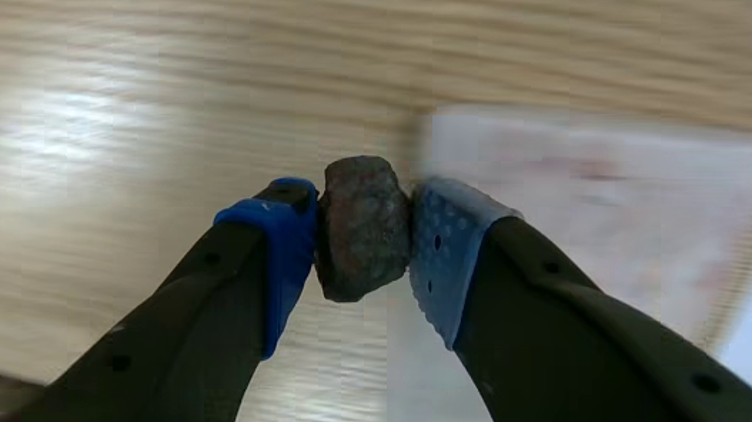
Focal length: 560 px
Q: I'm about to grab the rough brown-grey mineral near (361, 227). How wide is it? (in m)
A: About 0.021 m.
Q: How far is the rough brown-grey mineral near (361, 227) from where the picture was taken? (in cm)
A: About 12.6 cm.
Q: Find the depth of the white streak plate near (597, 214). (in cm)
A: About 10.7 cm.
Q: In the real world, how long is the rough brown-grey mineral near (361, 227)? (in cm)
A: About 3.3 cm.
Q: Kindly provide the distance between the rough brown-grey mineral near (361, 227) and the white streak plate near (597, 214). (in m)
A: About 0.047 m.
